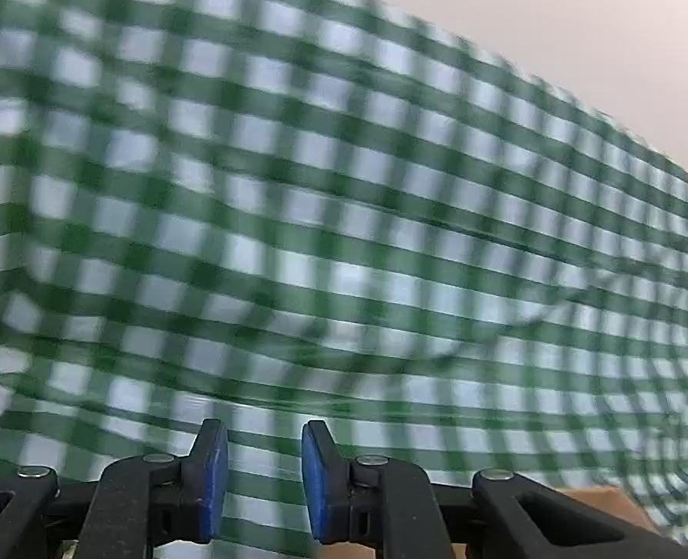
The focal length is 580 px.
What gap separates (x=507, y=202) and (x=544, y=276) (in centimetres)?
11.1

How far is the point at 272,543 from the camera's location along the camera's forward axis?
422mm

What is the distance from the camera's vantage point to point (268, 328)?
1.763 ft

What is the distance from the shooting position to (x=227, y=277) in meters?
0.495

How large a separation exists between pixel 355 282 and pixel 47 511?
0.503m

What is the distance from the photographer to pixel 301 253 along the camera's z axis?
1.798 ft

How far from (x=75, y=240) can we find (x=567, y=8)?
743mm

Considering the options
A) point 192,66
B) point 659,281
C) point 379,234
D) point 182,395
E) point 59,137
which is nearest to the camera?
point 59,137

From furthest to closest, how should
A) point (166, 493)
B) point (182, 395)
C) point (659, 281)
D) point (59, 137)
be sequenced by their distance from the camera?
point (659, 281) > point (182, 395) > point (59, 137) > point (166, 493)

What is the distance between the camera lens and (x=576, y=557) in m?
0.067

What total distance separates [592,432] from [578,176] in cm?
32.0

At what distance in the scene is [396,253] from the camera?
59.9 cm

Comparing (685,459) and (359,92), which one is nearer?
(359,92)

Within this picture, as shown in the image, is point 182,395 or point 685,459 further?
point 685,459

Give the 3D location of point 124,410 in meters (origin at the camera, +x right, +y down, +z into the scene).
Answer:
(-0.199, 0.121, 0.489)

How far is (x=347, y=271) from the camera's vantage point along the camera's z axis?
57.3 centimetres

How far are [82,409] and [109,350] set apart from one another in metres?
0.068

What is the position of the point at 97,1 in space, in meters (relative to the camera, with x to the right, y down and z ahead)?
(-0.211, -0.252, 0.433)

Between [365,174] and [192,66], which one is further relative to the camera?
[365,174]

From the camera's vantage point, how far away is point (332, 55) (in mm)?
531

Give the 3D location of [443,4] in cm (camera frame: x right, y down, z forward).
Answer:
(14.0, -36.0, 68.7)

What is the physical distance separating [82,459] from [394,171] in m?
0.401

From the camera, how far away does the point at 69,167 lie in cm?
42.2
